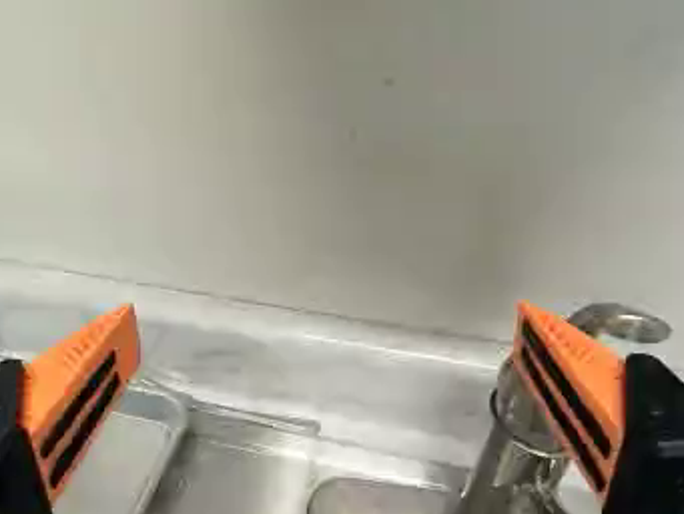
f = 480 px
In this image, which is closer: the spot at pixel column 335, row 260 or the spot at pixel column 432, row 73?
the spot at pixel column 432, row 73
Does the faucet at pixel column 506, row 484 fall at a range of less than 12 centimetres from the camera? Yes or no?
no
Now determine: the spot at pixel column 11, row 334 or the spot at pixel column 572, row 181, which is farther from the camera?
the spot at pixel column 11, row 334
Looking at this photo, what's the depth of the spot at pixel column 636, row 223? (Unit: cm) Roughly is fine. Spell it out.
thirty centimetres
Given 70 centimetres, is the spot at pixel column 456, row 133 nearer the camera than that? Yes or no?
yes
Distance of the spot at pixel column 251, row 358 from the lens? (Unit: cm) Roughly is fine. Spell it out.
forty-one centimetres
How far off is the faucet at pixel column 506, row 484 from the spot at pixel column 636, row 223? (Unit: cm) Roughly is fine. Spell it out.
seventeen centimetres
What is the Euclidean distance between the spot at pixel column 572, row 181 and the spot at pixel column 335, row 260? (Unit: cm) Roughly is fine. Spell it out.
seventeen centimetres
